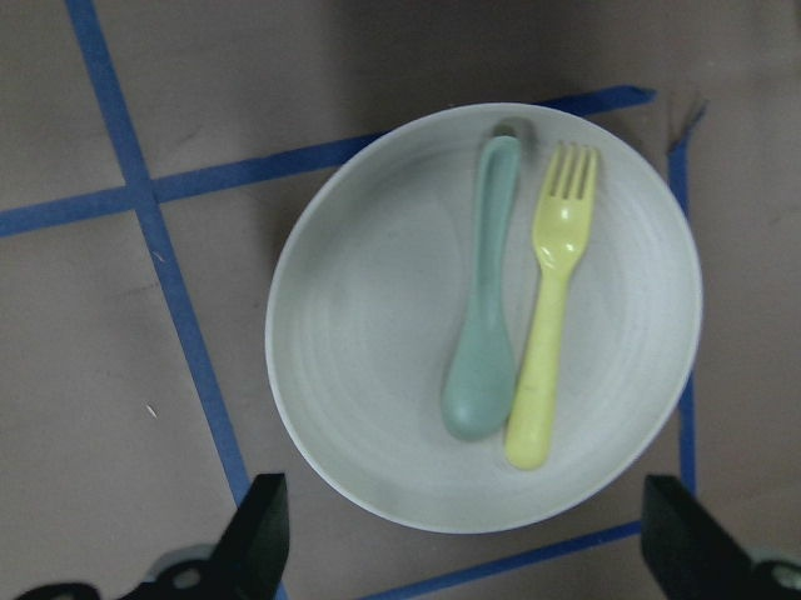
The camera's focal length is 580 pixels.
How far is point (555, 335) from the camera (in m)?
0.275
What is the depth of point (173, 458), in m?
0.279
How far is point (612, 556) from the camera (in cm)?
34.5
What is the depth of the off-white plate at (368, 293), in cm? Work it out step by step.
Actual size ≈ 20.0 cm
Opposite edges: (267, 318), (700, 318)
Apparent size = 700 − 267 = 433 px
Distance = focal length × actual size / apparent size = 580 × 20.0 / 433 = 26.8 cm
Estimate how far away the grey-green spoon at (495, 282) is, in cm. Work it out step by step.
Actual size ≈ 14.6 cm
Opposite edges: (471, 439), (517, 140)
Apparent size = √((517 − 471)² + (439 − 140)²) = 303 px
Distance = focal length × actual size / apparent size = 580 × 14.6 / 303 = 27.9 cm
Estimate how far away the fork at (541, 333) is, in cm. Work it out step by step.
Actual size ≈ 15.8 cm
Opposite edges: (517, 466), (576, 146)
Apparent size = √((576 − 517)² + (466 − 146)²) = 325 px
Distance = focal length × actual size / apparent size = 580 × 15.8 / 325 = 28.2 cm
